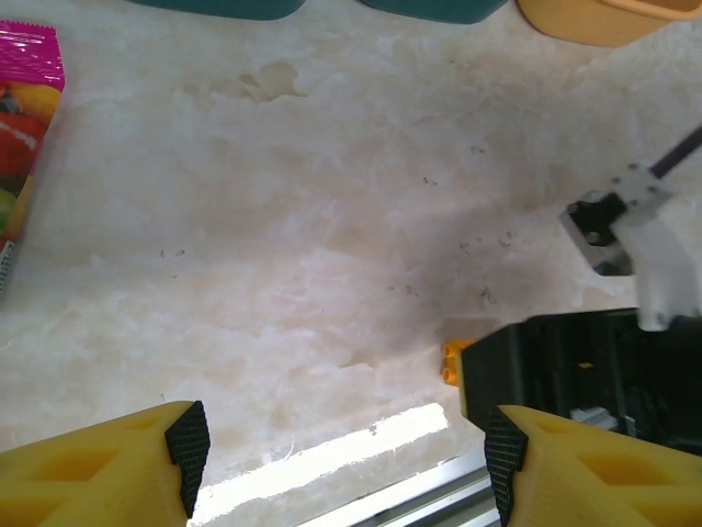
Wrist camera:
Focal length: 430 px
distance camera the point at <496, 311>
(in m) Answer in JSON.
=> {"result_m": 0.326}
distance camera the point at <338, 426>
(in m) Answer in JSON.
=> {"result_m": 0.274}
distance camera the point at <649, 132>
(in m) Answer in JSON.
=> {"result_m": 0.411}
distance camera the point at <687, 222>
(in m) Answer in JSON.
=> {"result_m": 0.415}
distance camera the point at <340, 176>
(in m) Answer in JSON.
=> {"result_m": 0.294}
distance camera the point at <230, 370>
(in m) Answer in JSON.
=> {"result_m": 0.255}
